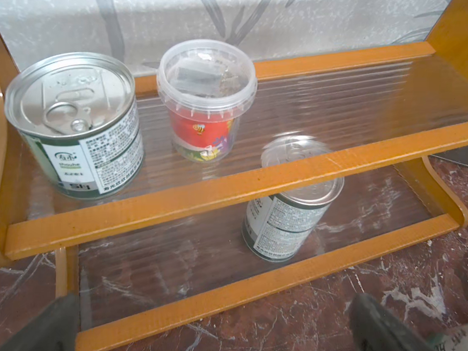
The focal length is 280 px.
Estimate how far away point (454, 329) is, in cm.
27.8
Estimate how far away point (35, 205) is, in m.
0.191
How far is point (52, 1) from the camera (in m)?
0.424
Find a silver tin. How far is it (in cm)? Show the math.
Pixel: (71, 99)
Endpoints: (34, 155), (134, 87)
Apparent span = sqrt((134 - 34)^2 + (155 - 87)^2) = 121 px
Physical span: about 7.1 cm
Depth = focal length * physical span / apparent span = 280 * 7.1 / 121 = 16.4 cm
